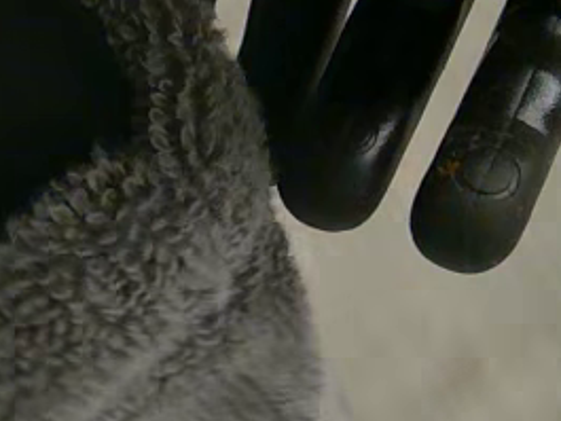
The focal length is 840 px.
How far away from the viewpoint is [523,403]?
2.030ft

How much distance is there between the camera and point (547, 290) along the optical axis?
24.96 inches

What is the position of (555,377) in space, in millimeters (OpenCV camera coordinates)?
(198, 121, 615)

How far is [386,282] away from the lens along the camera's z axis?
68.7 cm

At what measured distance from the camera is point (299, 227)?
734 millimetres

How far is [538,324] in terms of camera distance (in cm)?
63.0

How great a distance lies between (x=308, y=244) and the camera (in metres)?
0.725

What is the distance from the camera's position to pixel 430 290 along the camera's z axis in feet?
2.198

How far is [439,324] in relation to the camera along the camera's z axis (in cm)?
66.0

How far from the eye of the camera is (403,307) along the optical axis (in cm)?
67.6

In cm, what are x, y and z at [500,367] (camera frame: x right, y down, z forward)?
(16.3, 11.8, 63.3)

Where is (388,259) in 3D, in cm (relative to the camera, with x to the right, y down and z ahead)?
(8.7, 4.0, 69.2)
